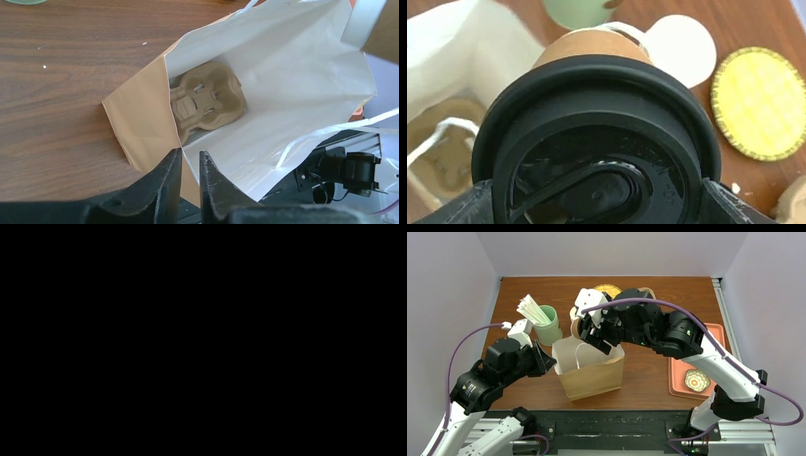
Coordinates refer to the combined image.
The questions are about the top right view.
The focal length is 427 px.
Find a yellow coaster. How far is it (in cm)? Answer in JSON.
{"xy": [762, 103], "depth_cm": 66.1}
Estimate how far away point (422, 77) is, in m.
0.302
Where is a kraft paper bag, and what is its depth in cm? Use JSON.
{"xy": [452, 54], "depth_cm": 31.1}
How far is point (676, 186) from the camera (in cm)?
13.9
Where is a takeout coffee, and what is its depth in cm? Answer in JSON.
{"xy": [595, 178], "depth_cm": 13.9}
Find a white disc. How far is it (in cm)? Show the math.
Location: (685, 49)
Opposite edges: (655, 22), (709, 75)
Span in pixels = sqrt((709 - 655)^2 + (75 - 22)^2) = 76 px
Actual span ≈ 9.1 cm
Depth = focal length * actual span / span in pixels = 427 * 9.1 / 76 = 51.1 cm
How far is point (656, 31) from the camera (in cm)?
50.4
